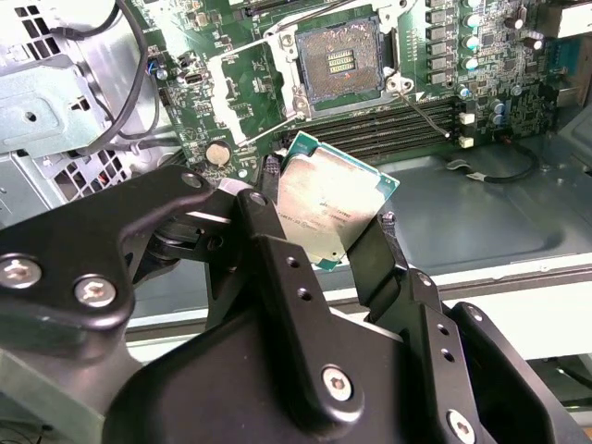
the point at <518, 153> range from camera: 28.5 centimetres.
the point at <180, 348> observed depth: 6.6 centimetres.
the point at <163, 42> distance from viewpoint: 26.5 centimetres.
